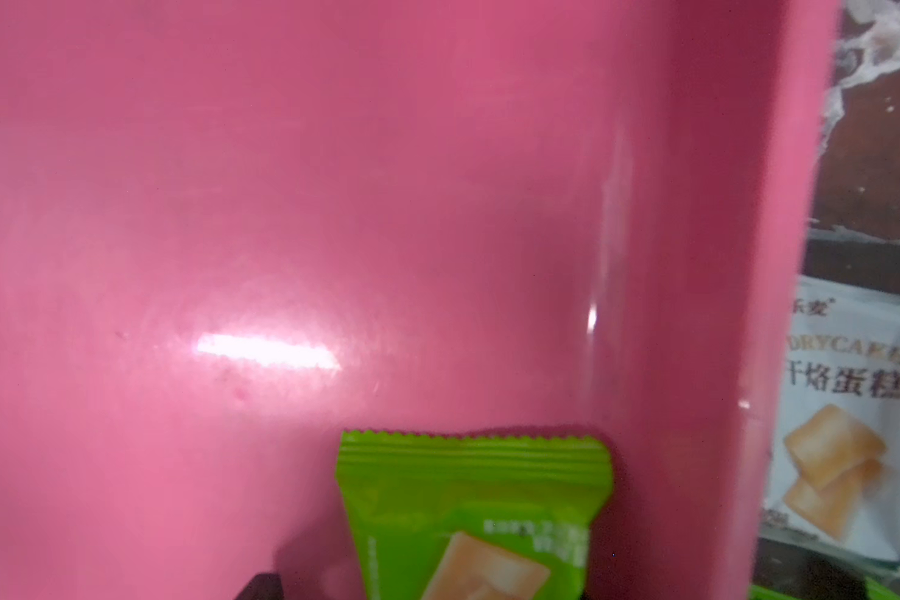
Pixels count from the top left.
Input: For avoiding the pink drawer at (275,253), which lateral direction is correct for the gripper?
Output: Right
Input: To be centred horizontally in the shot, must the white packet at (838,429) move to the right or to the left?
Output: Left
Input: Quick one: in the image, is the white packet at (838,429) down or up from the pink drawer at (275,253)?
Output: Down
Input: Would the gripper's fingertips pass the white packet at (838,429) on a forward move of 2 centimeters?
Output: No
